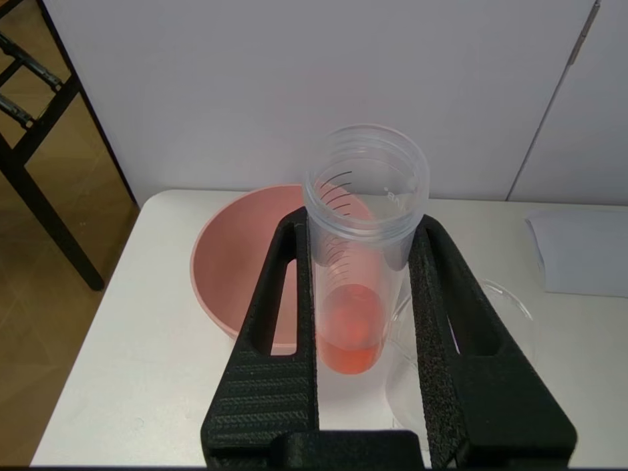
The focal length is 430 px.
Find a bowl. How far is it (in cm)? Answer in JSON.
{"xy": [231, 266], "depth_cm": 36.4}
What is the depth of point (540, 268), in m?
0.400
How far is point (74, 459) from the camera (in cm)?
30.2
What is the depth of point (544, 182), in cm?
43.9
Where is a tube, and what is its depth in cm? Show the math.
Position in the image: (359, 266)
Endpoints: (309, 236), (407, 262)
Apparent span = sqrt((407 - 309)**2 + (262 - 236)**2) = 101 px
Actual span ~ 2.8 cm
Distance from the camera = focal length * actual span / apparent span = 430 * 2.8 / 101 = 11.9 cm
